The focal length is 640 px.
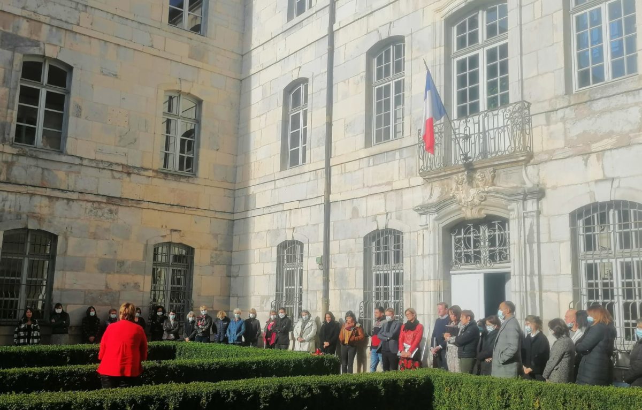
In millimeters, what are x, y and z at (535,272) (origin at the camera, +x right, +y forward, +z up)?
(3043, 9094, -951)

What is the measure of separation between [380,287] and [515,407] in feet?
19.2

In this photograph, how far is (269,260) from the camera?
14.6 meters

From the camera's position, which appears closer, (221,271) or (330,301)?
(330,301)

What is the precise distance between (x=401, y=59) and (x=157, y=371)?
24.9 ft

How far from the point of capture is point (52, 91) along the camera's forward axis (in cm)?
1384

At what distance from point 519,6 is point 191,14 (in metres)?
8.98

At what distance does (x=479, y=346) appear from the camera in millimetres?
8727

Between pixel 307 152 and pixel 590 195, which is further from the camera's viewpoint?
pixel 307 152

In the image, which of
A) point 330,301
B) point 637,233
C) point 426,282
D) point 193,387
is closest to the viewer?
point 193,387

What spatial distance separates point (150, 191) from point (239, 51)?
15.0ft

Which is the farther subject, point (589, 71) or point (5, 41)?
point (5, 41)

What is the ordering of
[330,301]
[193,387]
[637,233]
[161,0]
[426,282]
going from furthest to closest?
[161,0] > [330,301] > [426,282] > [637,233] > [193,387]

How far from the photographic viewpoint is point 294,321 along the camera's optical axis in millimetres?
13859

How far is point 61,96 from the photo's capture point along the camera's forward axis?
1399cm

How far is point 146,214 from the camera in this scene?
14.7 m

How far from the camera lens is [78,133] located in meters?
13.9

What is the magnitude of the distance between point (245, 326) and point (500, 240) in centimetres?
611

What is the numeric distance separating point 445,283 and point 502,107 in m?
2.98

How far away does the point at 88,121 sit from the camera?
553 inches

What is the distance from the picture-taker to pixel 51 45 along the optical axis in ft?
44.9

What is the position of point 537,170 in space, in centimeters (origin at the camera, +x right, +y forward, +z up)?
(316, 938, 50)

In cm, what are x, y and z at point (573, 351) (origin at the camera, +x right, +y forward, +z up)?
(289, 733, -168)
